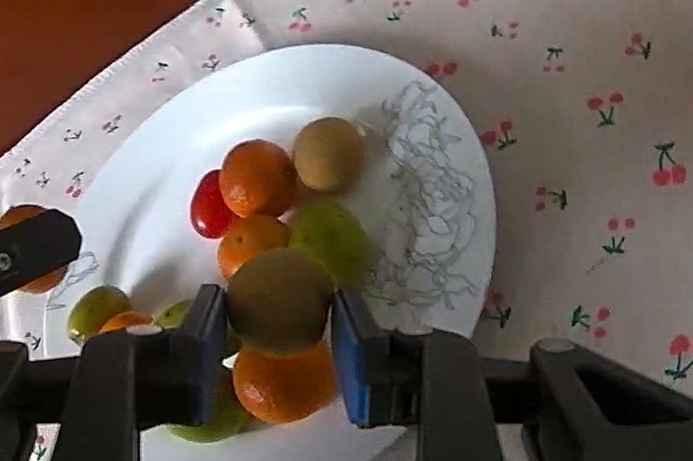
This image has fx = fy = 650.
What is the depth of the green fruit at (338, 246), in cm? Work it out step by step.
True size ≈ 3.3 cm
Edge pixels: (299, 211), (369, 273)
Apparent size = sqrt((369 - 299)^2 + (273 - 211)^2) = 94 px
Depth = focal length * true size / apparent size = 650 * 3.3 / 94 = 22.8 cm
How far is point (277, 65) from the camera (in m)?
0.301
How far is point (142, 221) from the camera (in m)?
0.300
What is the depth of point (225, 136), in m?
0.304
